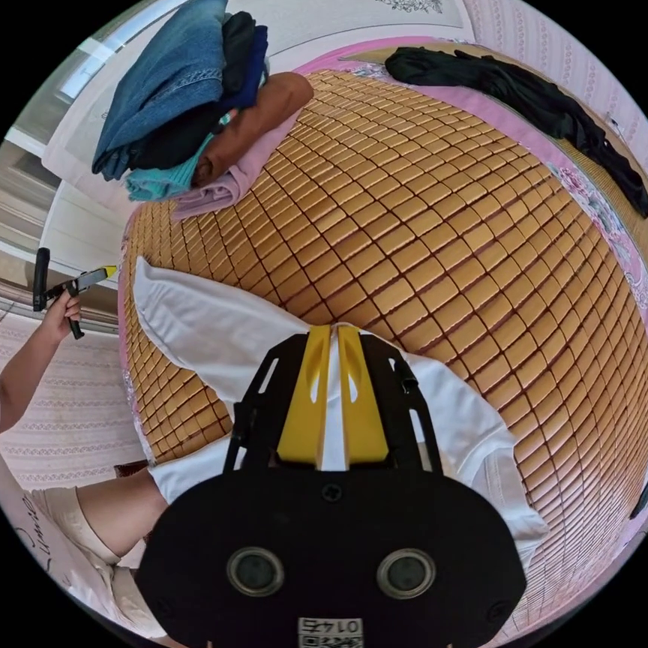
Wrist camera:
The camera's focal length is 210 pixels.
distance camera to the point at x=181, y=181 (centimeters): 21.9
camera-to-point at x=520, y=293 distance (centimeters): 15.7
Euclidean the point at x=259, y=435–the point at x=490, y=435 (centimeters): 20.4
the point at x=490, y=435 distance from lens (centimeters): 14.2
